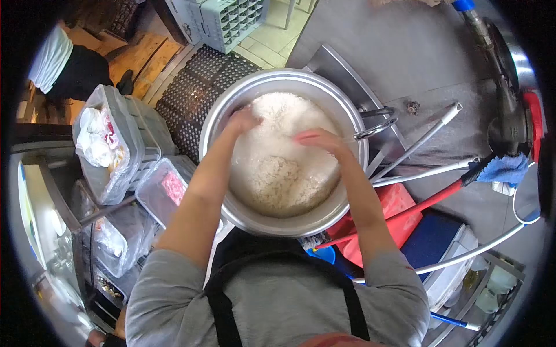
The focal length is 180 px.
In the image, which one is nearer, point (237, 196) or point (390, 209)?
point (237, 196)

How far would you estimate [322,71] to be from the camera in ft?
1.78

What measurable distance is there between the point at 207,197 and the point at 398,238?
1.00 meters

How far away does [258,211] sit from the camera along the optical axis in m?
0.54

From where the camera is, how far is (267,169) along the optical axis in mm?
494

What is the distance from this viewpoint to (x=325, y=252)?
1062 mm

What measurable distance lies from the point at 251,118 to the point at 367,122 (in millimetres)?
328

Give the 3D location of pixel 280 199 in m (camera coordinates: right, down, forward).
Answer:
(-0.003, 0.063, 0.512)

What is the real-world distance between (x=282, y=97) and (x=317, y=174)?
26.2 cm

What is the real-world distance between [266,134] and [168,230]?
370 mm

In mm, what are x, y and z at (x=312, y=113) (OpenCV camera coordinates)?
(101, -205, 537)

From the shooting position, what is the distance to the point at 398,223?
76.5 centimetres

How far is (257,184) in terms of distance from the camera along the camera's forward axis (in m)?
0.51

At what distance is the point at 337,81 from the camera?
1.716ft

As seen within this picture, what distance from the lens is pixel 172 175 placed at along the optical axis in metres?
0.97

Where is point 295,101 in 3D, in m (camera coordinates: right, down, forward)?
(0.044, -0.238, 0.515)

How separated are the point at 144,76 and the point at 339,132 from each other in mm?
1488

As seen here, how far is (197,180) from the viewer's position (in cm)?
26.8

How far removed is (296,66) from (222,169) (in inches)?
22.29
